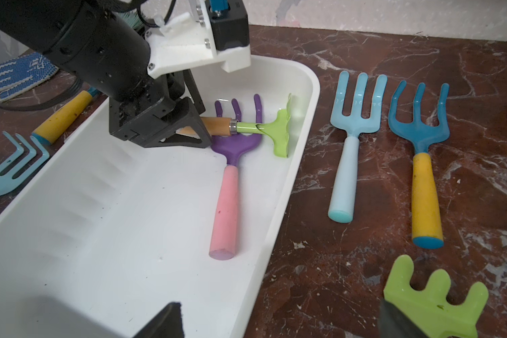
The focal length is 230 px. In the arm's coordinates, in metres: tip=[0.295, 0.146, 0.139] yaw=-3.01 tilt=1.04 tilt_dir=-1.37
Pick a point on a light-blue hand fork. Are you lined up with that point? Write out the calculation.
Light-blue hand fork: at (353, 124)
Going straight down, the gripper lands at: (294, 326)
Gap right in the image ≈ 0.085 m
Gap up in the image ≈ 0.218 m
Image right, in the arm's axes = (cos(yaw), sin(yaw)) = (cos(-3.01), sin(-3.01)) = (-0.991, -0.131)
Image up, in the arm's axes = (-sin(yaw), cos(yaw)) = (0.131, -0.991)
Move = gap right * image right + gap up * image up = 0.085 * (-0.991, -0.131) + 0.218 * (0.131, -0.991) = (-0.056, -0.227) m
Goal = tip + move = (0.295, 0.146) + (-0.056, -0.227) = (0.239, -0.081) m
Distance to move = sqrt((-0.056)^2 + (-0.227)^2) = 0.234 m
Lined up (within 0.02 m)? 0.234 >= 0.02, so no
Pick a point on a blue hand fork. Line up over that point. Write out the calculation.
Blue hand fork: at (422, 134)
Going straight down, the gripper lands at: (294, 326)
Gap right in the image ≈ 0.167 m
Gap up in the image ≈ 0.195 m
Image right, in the arm's axes = (cos(yaw), sin(yaw)) = (cos(-3.01), sin(-3.01)) = (-0.991, -0.131)
Image up, in the arm's axes = (-sin(yaw), cos(yaw)) = (0.131, -0.991)
Move = gap right * image right + gap up * image up = 0.167 * (-0.991, -0.131) + 0.195 * (0.131, -0.991) = (-0.140, -0.215) m
Goal = tip + move = (0.295, 0.146) + (-0.140, -0.215) = (0.155, -0.069) m
Distance to move = sqrt((-0.140)^2 + (-0.215)^2) = 0.257 m
Lined up before the move (within 0.02 m)? 0.257 >= 0.02, so no
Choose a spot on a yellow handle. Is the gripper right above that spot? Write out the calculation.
Yellow handle: at (424, 207)
Going straight down, the gripper lands at: (294, 326)
Gap right in the image ≈ 0.133 m
Gap up in the image ≈ 0.095 m
Image right, in the arm's axes = (cos(yaw), sin(yaw)) = (cos(-3.01), sin(-3.01)) = (-0.991, -0.131)
Image up, in the arm's axes = (-sin(yaw), cos(yaw)) = (0.131, -0.991)
Move = gap right * image right + gap up * image up = 0.133 * (-0.991, -0.131) + 0.095 * (0.131, -0.991) = (-0.119, -0.112) m
Goal = tip + move = (0.295, 0.146) + (-0.119, -0.112) = (0.176, 0.034) m
Distance to move = sqrt((-0.119)^2 + (-0.112)^2) = 0.163 m
Lined up (within 0.02 m)? 0.163 >= 0.02, so no
